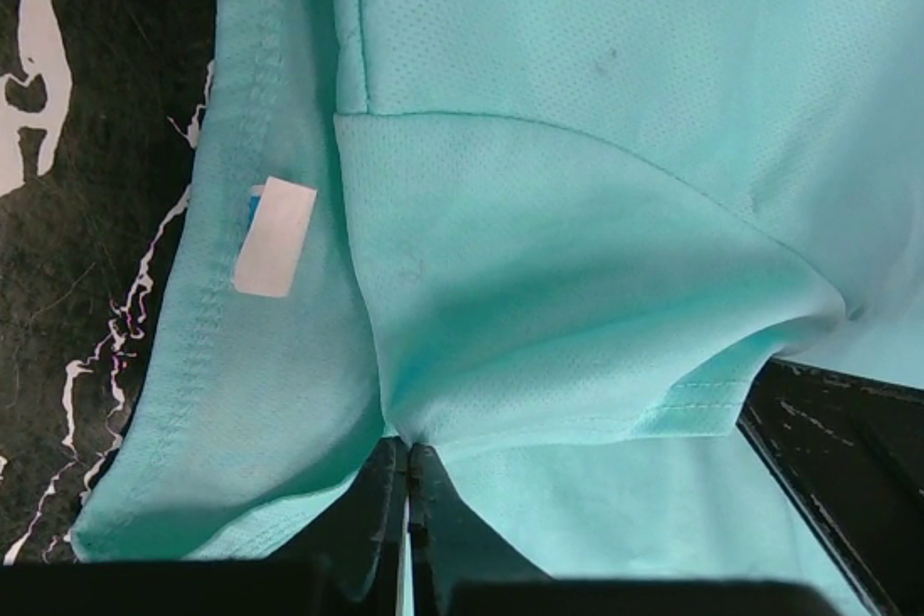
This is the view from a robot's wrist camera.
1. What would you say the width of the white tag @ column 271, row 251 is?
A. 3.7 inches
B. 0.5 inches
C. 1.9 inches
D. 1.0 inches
B
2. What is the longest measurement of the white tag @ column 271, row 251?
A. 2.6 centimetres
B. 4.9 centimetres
A
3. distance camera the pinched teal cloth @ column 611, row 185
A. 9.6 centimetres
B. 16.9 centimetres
B
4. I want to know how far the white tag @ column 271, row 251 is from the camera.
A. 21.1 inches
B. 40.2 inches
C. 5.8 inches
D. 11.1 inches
C
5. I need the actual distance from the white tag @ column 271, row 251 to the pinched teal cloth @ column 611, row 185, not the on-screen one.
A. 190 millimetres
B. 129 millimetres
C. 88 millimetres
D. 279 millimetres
C
